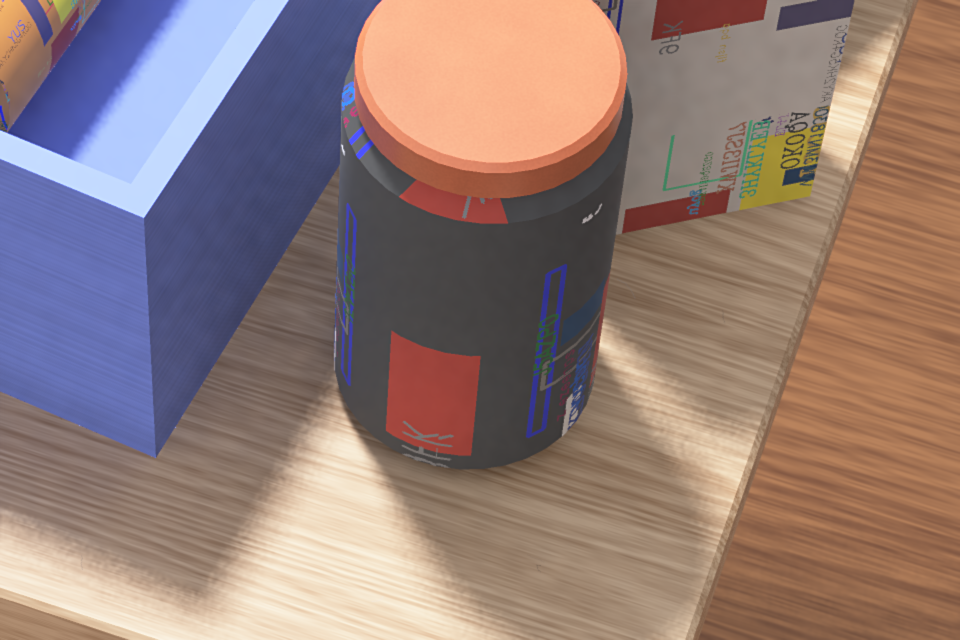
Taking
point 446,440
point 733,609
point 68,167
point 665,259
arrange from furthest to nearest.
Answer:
point 733,609
point 665,259
point 446,440
point 68,167

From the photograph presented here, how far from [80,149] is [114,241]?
0.150m

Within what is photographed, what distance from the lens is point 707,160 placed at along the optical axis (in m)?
1.010

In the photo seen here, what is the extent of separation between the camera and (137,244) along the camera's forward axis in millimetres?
887

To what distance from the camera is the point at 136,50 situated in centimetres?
106.0

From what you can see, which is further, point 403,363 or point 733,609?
point 733,609

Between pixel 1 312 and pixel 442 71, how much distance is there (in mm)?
163

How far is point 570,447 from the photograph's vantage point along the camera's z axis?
98.4 centimetres

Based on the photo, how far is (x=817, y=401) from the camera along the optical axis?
2.136 metres

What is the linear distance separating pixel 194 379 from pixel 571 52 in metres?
0.175

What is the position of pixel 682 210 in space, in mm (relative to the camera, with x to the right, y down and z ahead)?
(64, -35, 1029)

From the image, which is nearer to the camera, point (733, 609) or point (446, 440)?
point (446, 440)

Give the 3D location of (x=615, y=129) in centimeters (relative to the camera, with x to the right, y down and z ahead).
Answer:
(3.7, -5.1, 87.8)

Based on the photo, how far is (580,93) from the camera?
87.1 cm

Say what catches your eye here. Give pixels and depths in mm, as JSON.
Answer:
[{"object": "jar", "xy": [477, 222], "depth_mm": 870}]

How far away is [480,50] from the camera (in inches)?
34.57

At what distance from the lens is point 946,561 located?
6.795 feet

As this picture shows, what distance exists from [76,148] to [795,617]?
1.085 meters
